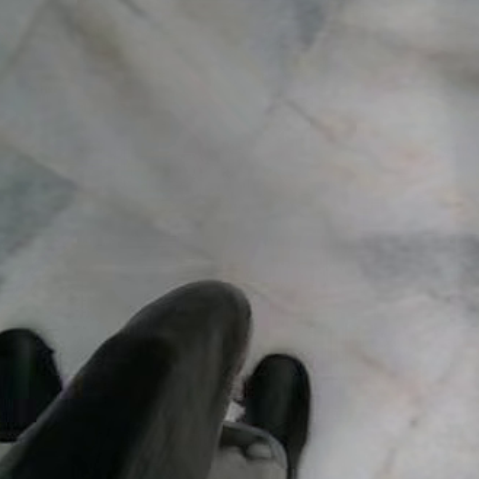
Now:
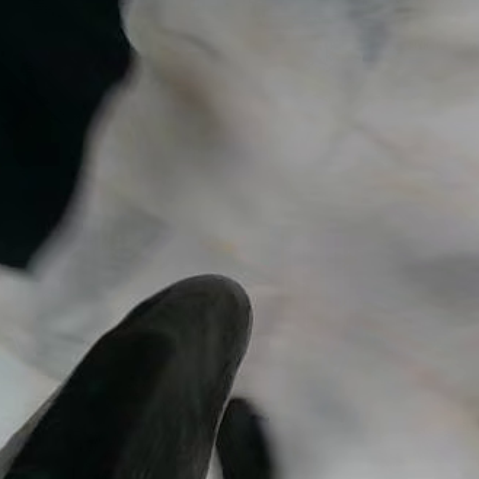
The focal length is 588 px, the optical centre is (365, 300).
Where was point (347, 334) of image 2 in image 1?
[272, 307]
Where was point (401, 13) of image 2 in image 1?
out of view
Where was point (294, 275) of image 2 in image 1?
[215, 248]
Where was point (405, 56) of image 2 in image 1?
[339, 40]
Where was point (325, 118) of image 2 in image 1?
[252, 91]
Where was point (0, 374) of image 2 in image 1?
out of view
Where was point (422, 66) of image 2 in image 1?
[356, 53]
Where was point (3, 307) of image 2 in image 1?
out of view
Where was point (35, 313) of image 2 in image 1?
out of view
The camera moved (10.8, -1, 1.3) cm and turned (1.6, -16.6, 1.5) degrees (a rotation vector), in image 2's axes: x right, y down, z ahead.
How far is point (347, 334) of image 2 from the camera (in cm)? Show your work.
Same point in image 1: (272, 307)
Lens distortion: small
Corrected for the turn = (272, 307) rotated by (-1.6, 16.6, -1.5) degrees = (444, 324)
Shift in x = 444 - 347 = 97 px
Pixels from centre = 444 - 365 = 79 px
Depth = (focal length * move right - pixels from centre * move ahead) / shift = (588 * 10.8 - 79 * 1.3) / 97 = (6350.4 - 102.7) / 97 = 6247.7 / 97 = 64.4 cm
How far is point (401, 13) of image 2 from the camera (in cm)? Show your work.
Same point in image 1: out of view, so can't triangulate
Estimated depth: about 62.7 cm
